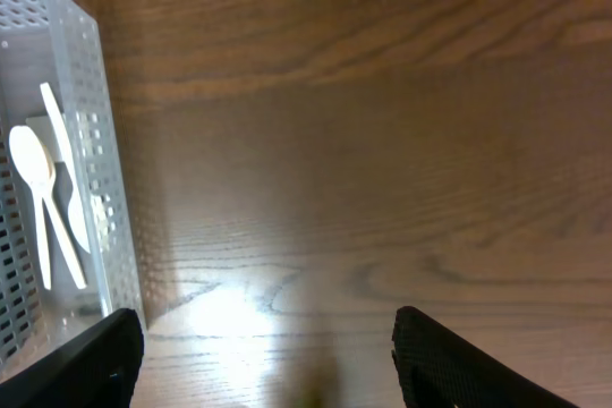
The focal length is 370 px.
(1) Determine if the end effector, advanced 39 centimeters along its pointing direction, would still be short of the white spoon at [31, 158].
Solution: No
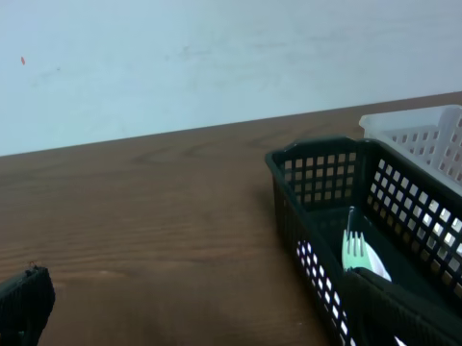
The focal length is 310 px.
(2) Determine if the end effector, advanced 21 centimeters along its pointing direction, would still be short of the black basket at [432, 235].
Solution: No
